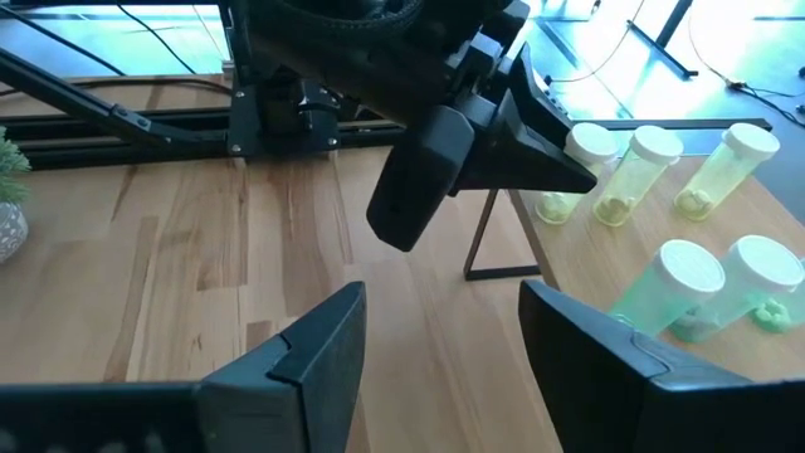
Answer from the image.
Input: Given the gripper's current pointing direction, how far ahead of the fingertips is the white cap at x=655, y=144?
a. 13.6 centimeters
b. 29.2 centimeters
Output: a
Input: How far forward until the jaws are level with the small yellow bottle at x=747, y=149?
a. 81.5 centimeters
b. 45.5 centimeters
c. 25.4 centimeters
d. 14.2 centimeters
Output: d
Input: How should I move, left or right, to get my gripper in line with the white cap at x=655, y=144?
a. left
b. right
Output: b
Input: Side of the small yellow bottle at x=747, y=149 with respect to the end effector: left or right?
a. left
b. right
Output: b
